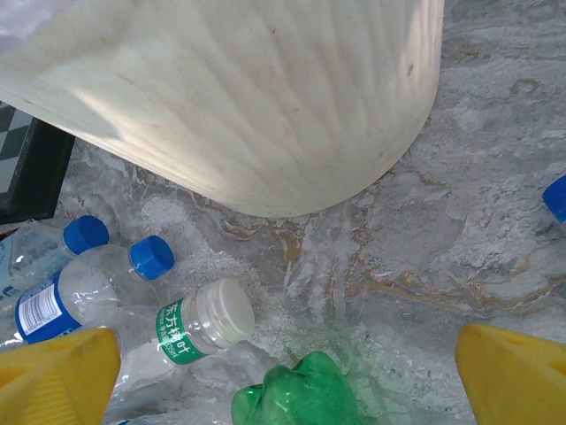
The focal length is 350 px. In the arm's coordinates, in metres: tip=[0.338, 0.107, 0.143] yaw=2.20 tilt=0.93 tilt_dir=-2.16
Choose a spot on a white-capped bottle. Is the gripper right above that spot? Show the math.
White-capped bottle: pixel (190, 332)
Going straight down, the gripper lands at: (379, 352)
Offset right in the image ≈ -0.099 m
Offset up in the image ≈ 0.012 m
Image right, in the arm's axes = (cos(yaw), sin(yaw)) = (cos(2.20), sin(2.20)) = (-0.589, 0.808)
Image up, in the arm's axes = (-sin(yaw), cos(yaw)) = (-0.808, -0.589)
Move = offset right × image right + offset up × image up = -0.099 × (-0.589, 0.808) + 0.012 × (-0.808, -0.589) = (0.049, -0.087) m
New position = tip + move = (0.338, 0.107) + (0.049, -0.087) = (0.387, 0.020) m
Length of the move = √(0.049² + (-0.087)²) = 0.100 m
Lined up (within 0.02 m)? 0.100 ≥ 0.02, so no
